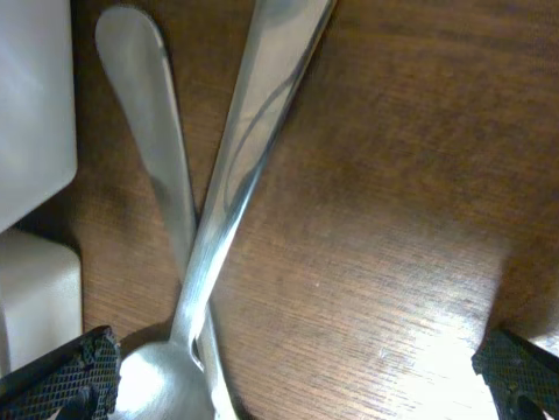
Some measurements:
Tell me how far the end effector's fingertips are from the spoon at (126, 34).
Around 9.0 cm to the spoon at (126, 34).
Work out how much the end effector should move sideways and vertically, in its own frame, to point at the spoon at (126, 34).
It's 4.4 cm left and 7.2 cm up in the gripper's frame.
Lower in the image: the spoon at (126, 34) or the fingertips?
The fingertips are lower in the image.
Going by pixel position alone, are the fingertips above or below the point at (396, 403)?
In the image, the fingertips are above the point at (396, 403).
